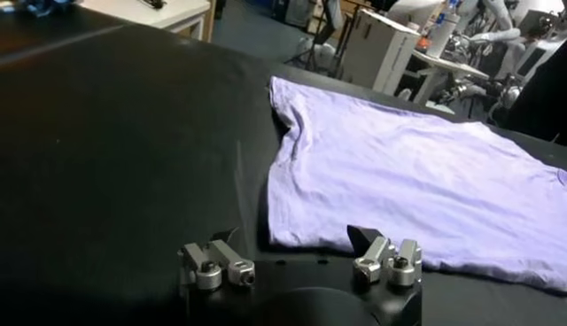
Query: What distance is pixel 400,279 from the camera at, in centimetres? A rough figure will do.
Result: Approx. 16 centimetres
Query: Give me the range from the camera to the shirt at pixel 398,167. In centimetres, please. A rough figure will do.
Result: Approx. 39 centimetres
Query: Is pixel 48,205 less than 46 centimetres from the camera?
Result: Yes
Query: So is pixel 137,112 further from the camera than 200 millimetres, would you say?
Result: Yes
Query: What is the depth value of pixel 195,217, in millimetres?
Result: Approx. 240 millimetres
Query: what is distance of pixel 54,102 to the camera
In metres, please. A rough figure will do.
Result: Approx. 0.31 metres
